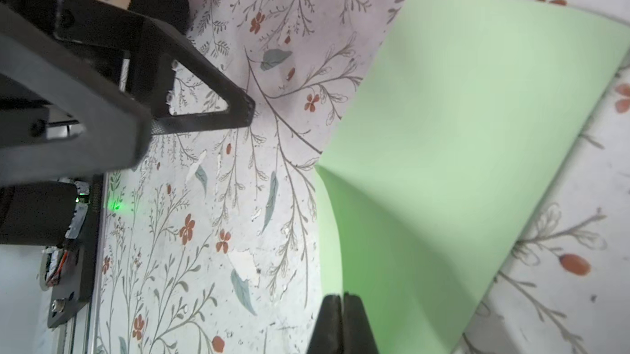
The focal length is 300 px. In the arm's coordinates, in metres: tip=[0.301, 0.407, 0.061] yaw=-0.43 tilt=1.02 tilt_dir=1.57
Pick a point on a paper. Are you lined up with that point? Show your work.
Paper: at (491, 73)
Spot straight below the gripper: (393, 306)
Offset right in the picture ≈ 0.054 m
Offset up in the picture ≈ 0.084 m
Picture right, in the arm's axes = (cos(yaw), sin(yaw)) = (cos(-0.43), sin(-0.43)) = (0.909, -0.417)
Picture up, in the arm's axes = (-sin(yaw), cos(yaw)) = (0.417, 0.909)
Move = offset right × picture right + offset up × picture up = 0.054 × (0.909, -0.417) + 0.084 × (0.417, 0.909) = (0.084, 0.054) m
Target = tip + move = (0.301, 0.407) + (0.084, 0.054) = (0.385, 0.461) m
Distance to move = √(0.084² + 0.054²) = 0.100 m
Lined up (within 0.02 m)? 0.100 ≥ 0.02, so no
